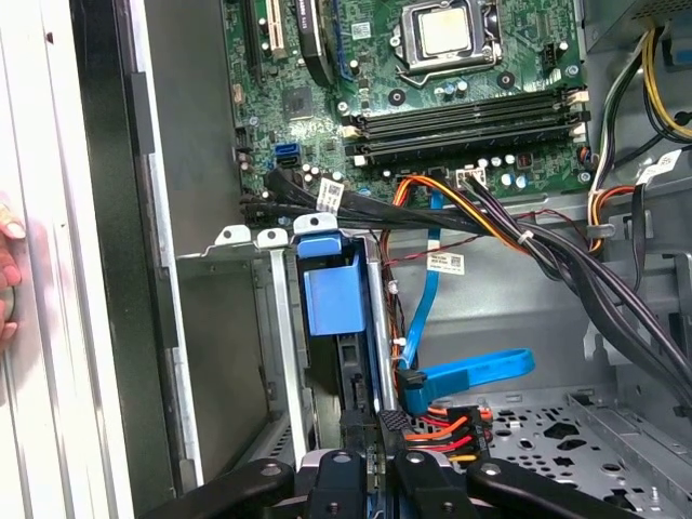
**If I'm looking through this camera, how far away is pixel (95, 220)? No need to be exact.**
The z-distance from the camera to pixel (95, 220) is 6 inches.

**Can you see whether pixel (137, 342) or pixel (513, 455) is farther from the camera?**
Between pixel (513, 455) and pixel (137, 342), the one that lies farther from the camera is pixel (513, 455).

**whether pixel (611, 146) is farther from the viewer than pixel (131, 317)**
yes

